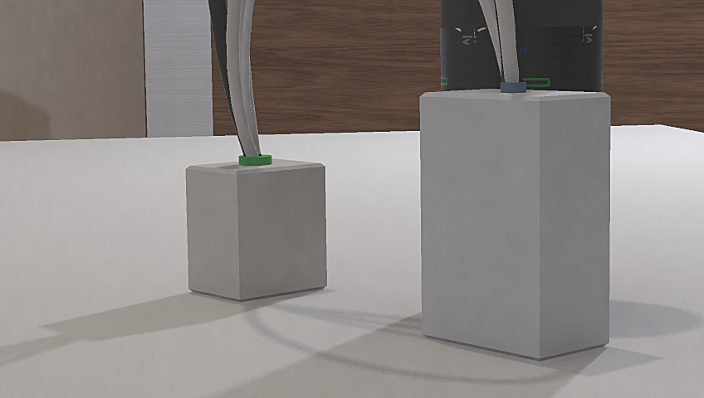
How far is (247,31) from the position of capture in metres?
0.871

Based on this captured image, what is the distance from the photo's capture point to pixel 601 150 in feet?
2.391

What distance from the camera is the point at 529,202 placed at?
708 millimetres

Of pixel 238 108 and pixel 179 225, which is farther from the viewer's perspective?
pixel 179 225

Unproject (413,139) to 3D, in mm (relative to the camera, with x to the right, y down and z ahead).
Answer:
(83, -80, 2052)

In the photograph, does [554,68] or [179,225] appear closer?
[554,68]

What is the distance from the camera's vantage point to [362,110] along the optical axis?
419.3 cm

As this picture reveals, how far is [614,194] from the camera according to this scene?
1.384 metres

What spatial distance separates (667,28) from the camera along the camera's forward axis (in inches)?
152.28

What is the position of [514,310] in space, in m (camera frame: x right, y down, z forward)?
(0.077, 0.053, 0.721)

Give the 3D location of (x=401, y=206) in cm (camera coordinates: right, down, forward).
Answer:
(4.3, 0.6, 132.0)

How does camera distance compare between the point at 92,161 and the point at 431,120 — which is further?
the point at 92,161

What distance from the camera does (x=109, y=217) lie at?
1.268 meters

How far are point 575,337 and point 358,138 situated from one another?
4.475ft

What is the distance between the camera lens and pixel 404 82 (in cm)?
413.9

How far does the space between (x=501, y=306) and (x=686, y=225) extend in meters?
0.480

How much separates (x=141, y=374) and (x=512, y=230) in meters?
0.185

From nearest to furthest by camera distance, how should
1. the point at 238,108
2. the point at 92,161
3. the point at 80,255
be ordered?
the point at 238,108 < the point at 80,255 < the point at 92,161

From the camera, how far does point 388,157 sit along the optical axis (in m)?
1.795

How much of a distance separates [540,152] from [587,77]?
0.395 feet

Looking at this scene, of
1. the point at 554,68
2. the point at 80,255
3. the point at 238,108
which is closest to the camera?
the point at 554,68

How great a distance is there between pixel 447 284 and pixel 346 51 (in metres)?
3.466
